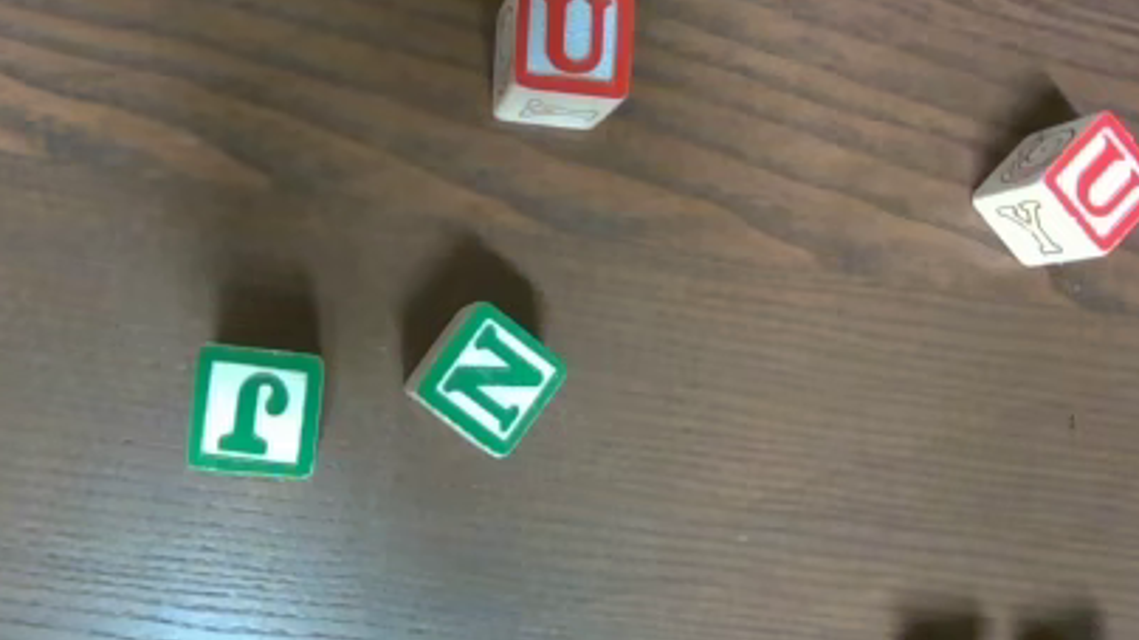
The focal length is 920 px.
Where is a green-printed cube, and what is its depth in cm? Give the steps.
Location: (486, 379)
Endpoints: (439, 342), (536, 415)
Size in the image = √((536 - 439)² + (415 - 342)²) = 121 px
Actual size ≈ 3.0 cm
Distance from the camera = focal length · actual size / size in the image = 920 · 3.0 / 121 = 22.8 cm
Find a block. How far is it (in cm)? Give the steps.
Location: (1075, 187)
Endpoints: (1027, 141), (1115, 244)
Size in the image = √((1115 - 1027)² + (244 - 141)²) = 135 px
Actual size ≈ 3.9 cm
Distance from the camera = focal length · actual size / size in the image = 920 · 3.9 / 135 = 26.6 cm
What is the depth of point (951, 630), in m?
0.287
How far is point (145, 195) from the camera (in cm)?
24.3
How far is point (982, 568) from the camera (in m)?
0.288
